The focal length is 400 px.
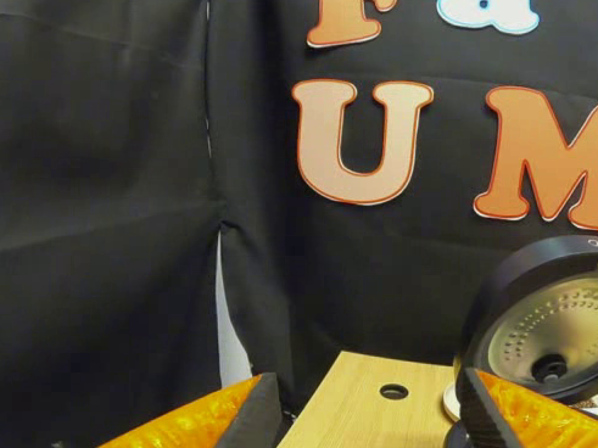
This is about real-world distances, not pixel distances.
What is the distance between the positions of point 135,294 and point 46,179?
1.073 feet

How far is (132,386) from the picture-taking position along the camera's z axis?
74.2 cm

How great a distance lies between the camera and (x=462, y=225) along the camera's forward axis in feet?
2.575

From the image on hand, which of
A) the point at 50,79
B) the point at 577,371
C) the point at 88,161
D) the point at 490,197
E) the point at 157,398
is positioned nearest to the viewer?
the point at 577,371

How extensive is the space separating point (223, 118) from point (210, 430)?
96.8 cm

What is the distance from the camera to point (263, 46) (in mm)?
942

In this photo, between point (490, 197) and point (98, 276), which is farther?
point (490, 197)

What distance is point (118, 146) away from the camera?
71.3cm

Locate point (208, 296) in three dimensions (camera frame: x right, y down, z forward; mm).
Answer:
(-249, 222, 1027)

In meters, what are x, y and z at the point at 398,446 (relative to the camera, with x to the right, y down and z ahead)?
(0.143, 0.409, 0.518)

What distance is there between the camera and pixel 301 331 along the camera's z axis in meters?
1.118

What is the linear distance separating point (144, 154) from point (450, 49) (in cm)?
71.5

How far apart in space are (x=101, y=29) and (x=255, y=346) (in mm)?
995

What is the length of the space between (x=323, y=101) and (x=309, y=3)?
30.6 centimetres

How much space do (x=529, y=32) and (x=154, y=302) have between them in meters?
1.083

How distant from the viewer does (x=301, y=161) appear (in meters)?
0.924

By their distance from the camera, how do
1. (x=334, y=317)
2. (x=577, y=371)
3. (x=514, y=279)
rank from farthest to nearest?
1. (x=334, y=317)
2. (x=577, y=371)
3. (x=514, y=279)

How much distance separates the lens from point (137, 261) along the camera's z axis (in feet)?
2.493

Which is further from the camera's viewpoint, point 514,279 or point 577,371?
point 577,371

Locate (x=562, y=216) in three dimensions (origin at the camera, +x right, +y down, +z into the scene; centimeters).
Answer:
(55.2, -1.6, 68.8)

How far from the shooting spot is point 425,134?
78.1cm

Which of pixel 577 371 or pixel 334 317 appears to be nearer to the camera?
pixel 577 371

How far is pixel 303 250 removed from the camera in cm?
101.7
